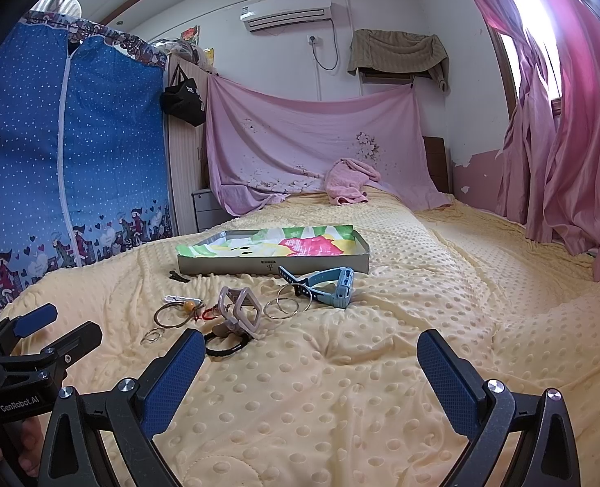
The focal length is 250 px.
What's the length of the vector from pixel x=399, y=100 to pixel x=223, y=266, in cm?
A straight line from pixel x=399, y=100 to pixel x=223, y=266 would be 194.3 centimetres long.
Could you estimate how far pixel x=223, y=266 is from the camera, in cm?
The estimated depth of pixel x=223, y=266 from the camera is 41.1 centimetres.
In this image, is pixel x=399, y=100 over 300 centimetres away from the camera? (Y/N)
N.
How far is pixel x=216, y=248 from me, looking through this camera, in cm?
The distance between the camera and pixel x=216, y=248 comes out to 58.1 centimetres.
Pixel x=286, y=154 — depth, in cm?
The distance between the camera and pixel x=286, y=154 comes out to 173.7 centimetres.
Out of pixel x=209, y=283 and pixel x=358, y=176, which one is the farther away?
Given pixel x=209, y=283 and pixel x=358, y=176, the farther one from the lens is pixel x=358, y=176.
